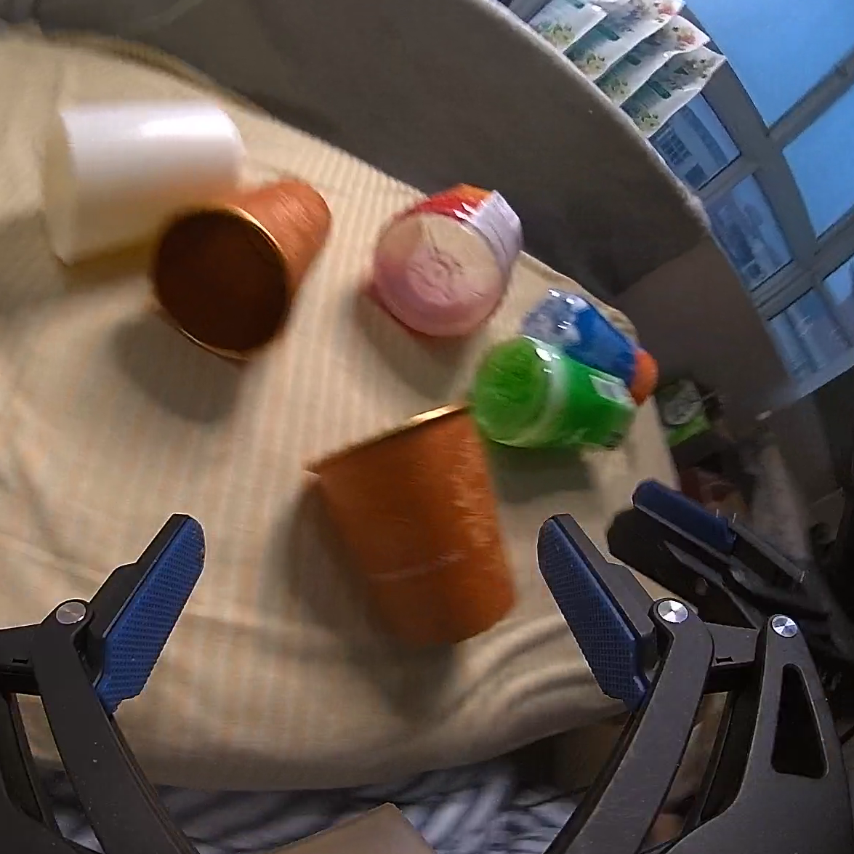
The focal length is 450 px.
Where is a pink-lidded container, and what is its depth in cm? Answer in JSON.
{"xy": [445, 257], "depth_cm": 24.2}
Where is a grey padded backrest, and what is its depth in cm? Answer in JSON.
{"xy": [421, 76], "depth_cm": 34.5}
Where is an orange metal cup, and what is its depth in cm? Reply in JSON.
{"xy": [409, 500], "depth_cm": 15.1}
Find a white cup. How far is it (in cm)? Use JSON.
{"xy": [126, 165], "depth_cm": 15.2}
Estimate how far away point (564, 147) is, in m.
0.396
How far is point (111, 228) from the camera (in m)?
0.167
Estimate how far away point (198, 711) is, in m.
0.123
